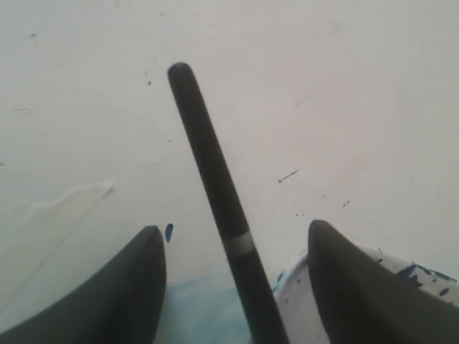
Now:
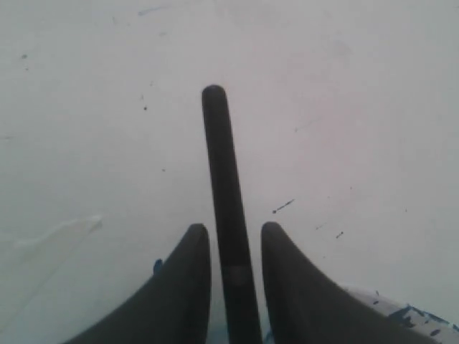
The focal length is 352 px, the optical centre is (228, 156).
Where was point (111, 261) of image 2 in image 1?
[124, 224]
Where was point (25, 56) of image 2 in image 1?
[33, 35]
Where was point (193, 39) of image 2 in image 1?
[191, 19]
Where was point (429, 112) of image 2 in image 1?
[428, 87]
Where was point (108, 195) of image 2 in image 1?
[118, 163]
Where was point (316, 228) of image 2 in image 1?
[322, 196]
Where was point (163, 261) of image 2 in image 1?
[174, 226]
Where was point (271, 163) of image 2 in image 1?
[274, 135]
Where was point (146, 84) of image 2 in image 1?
[148, 61]
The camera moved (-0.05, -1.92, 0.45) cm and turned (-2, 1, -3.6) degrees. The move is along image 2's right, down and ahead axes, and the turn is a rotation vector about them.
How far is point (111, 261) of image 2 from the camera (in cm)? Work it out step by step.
Same point in image 1: (124, 224)
Lens distortion: small
With the camera's turn undone = (124, 224) rotated by (2, -1, 3.6) degrees = (114, 205)
Parallax in y = 205 − 261 = -56 px
Pixels from centre = 205 − 156 = 49 px
Depth = (focal length × move down − pixels from centre × move ahead) / parallax = (352 × (-1.92) − 49 × 0.45) / (-56) = (-675.84 − 22.05) / (-56) = -697.89 / (-56) = 12.5 cm
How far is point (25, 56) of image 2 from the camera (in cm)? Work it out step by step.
Same point in image 1: (33, 35)
Lens distortion: small
With the camera's turn undone = (33, 35) rotated by (2, -1, 3.6) degrees = (31, 7)
Parallax in y = 7 − 56 = -49 px
Pixels from centre = 7 − 156 = -149 px
Depth = (focal length × move down − pixels from centre × move ahead) / parallax = (352 × (-1.92) − (-149) × 0.45) / (-49) = (-675.84 − (-67.05)) / (-49) = -608.79 / (-49) = 12.4 cm
